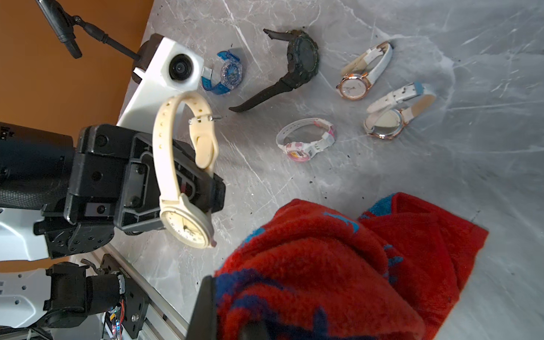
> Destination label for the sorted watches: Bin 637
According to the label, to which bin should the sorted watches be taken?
The sorted watches should be taken to Bin 637.
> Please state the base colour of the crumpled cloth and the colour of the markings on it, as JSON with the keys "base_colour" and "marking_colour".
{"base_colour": "red", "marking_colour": "blue"}
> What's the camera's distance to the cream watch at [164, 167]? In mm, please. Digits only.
120
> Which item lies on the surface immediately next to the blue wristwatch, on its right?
A black wristwatch
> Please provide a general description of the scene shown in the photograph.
A robotic gripper holds a cream-coloured wristwatch above a grey, veined surface. Several other watches in various colours lie spread out on the surface, and a crumpled red cloth with blue markings is in the foreground. Further robotic equipment is visible along the left side.
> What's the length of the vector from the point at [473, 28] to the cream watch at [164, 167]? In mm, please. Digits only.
303
